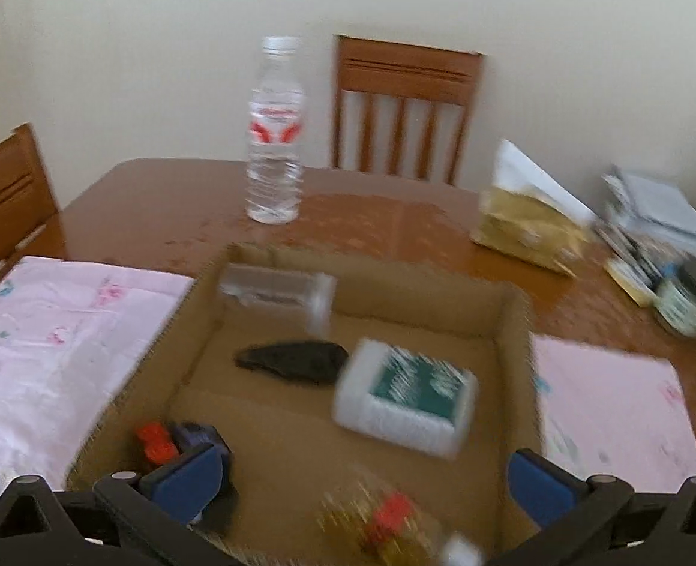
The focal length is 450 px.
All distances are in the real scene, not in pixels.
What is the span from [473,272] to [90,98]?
4.609ft

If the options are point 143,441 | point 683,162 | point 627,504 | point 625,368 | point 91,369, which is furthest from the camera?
point 683,162

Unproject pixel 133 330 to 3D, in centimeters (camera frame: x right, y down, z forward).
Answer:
(-19.4, 3.7, 36.9)

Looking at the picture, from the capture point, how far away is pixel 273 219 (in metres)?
0.523

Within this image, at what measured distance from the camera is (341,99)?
112.2 cm

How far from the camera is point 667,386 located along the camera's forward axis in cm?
35.6

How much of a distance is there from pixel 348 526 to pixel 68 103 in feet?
5.330

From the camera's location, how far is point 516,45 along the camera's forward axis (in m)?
1.007

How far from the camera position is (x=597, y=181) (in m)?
1.190

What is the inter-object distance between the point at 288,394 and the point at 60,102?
1.537 meters

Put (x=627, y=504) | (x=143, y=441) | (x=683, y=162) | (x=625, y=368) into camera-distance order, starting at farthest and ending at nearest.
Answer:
(x=683, y=162) → (x=625, y=368) → (x=143, y=441) → (x=627, y=504)

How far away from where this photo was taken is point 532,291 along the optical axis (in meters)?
0.458

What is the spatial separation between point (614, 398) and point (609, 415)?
0.023 metres

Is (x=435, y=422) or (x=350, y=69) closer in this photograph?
(x=435, y=422)

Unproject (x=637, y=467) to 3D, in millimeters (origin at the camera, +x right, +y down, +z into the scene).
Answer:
(237, 143, 285)

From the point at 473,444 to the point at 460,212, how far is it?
367 mm

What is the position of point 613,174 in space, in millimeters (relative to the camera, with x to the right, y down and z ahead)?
(796, -357, 1162)

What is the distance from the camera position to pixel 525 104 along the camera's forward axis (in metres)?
1.105

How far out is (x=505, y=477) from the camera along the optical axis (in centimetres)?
25.8

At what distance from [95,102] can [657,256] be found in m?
1.583

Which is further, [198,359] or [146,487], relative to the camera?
[198,359]

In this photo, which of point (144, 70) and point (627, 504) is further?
point (144, 70)

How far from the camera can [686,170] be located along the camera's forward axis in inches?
42.71
